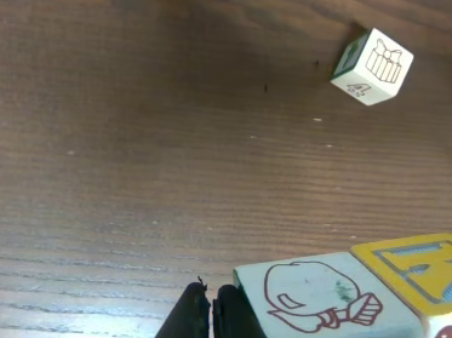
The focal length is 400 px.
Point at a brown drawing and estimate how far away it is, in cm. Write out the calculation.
Position in the image: (315, 298)
Endpoints: (265, 297), (376, 297)
Size in the image = 376 - 265 = 111 px
Actual size ≈ 2.4 cm
Distance from the camera = focal length * actual size / size in the image = 400 * 2.4 / 111 = 8.6 cm
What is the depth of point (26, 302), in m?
0.200
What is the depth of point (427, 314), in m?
0.079
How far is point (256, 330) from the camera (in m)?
0.069
